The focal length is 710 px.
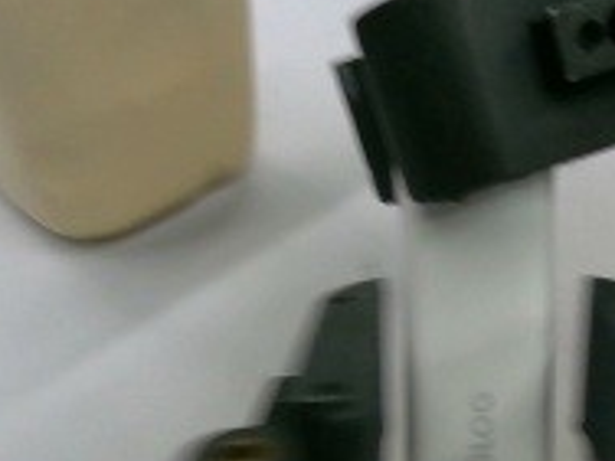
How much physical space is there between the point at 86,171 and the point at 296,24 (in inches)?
7.34

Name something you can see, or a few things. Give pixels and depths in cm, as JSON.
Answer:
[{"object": "white tube", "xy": [479, 387], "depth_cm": 8.2}]

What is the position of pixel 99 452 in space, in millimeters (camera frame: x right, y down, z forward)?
(-53, 58, 192)

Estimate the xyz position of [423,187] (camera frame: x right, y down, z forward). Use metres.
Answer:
(0.012, -0.004, 0.073)

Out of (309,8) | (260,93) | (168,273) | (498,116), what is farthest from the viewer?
(309,8)

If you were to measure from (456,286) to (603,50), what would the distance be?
3.2cm

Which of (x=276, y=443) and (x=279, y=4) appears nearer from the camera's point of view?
(x=276, y=443)

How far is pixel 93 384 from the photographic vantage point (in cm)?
20.9

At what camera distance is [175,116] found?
0.233m

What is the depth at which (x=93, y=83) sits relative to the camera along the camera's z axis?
0.208 m

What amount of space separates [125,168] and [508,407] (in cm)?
17.3

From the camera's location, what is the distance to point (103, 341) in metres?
0.220

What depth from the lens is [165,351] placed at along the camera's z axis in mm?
217

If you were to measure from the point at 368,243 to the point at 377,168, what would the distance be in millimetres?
141

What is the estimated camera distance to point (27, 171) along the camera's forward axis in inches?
8.98

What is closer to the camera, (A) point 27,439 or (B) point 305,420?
(B) point 305,420

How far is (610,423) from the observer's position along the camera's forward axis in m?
0.077

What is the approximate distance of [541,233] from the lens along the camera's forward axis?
8.4 cm
